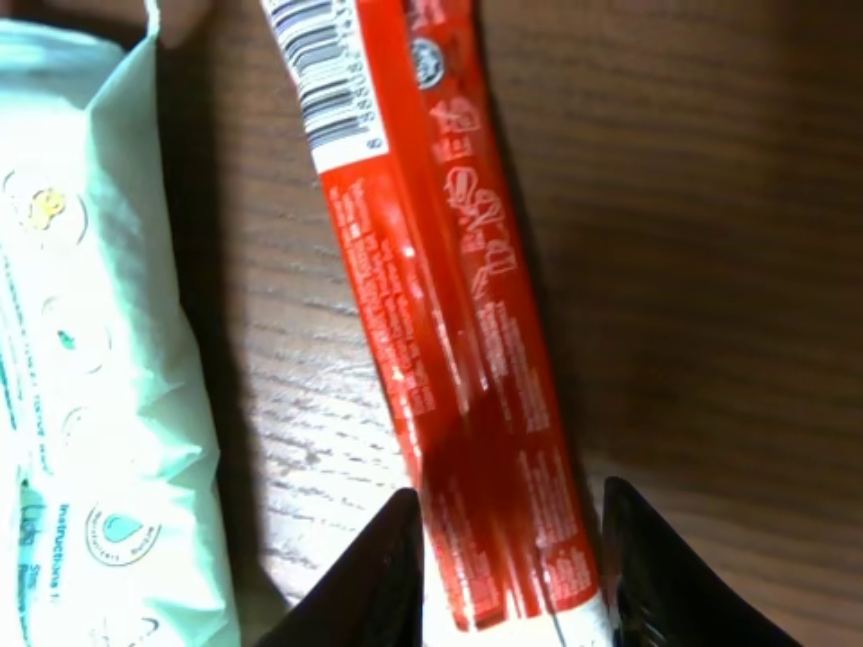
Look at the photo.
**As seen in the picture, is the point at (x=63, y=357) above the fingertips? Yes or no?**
yes

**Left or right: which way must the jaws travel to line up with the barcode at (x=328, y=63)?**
left

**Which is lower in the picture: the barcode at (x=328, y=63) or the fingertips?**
the fingertips

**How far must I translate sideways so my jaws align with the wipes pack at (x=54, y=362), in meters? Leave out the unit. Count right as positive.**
-0.070

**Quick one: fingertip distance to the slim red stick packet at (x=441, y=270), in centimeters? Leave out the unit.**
4.4

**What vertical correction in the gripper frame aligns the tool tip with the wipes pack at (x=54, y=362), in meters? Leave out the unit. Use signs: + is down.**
-0.027

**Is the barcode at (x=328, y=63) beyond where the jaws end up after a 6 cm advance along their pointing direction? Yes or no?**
no

